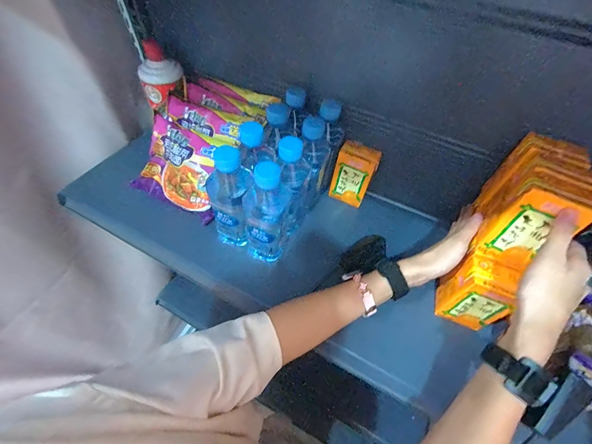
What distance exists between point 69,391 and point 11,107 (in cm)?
43.2

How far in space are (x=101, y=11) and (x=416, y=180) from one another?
1.820 feet

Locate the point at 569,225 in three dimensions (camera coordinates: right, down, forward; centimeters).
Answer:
(27.9, 0.3, 28.4)

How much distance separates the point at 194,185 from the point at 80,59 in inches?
9.77

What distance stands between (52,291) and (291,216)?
21.11 inches

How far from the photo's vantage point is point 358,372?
390mm

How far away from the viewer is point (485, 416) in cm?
26.6

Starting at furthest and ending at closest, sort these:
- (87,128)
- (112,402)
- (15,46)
1. (87,128)
2. (15,46)
3. (112,402)

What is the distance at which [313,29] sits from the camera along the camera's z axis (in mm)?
424

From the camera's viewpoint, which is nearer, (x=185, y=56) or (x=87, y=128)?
(x=185, y=56)

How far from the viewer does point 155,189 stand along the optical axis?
0.50 m

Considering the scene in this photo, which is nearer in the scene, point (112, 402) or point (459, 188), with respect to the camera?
point (112, 402)

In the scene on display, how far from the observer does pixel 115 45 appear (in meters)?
0.45

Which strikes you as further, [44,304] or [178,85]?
[44,304]

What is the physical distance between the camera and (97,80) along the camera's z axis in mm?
478

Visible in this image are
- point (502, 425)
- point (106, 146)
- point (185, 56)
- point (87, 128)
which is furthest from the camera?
point (106, 146)

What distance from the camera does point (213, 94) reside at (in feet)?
1.70

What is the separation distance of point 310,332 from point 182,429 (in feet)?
0.56

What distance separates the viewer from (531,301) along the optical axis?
27.0cm

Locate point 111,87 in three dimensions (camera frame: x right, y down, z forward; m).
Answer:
(-0.340, -0.248, 0.512)

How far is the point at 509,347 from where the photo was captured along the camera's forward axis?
0.888 feet

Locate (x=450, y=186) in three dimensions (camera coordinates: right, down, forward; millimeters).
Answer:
(281, -65, 505)

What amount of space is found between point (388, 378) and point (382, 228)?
10.80 inches
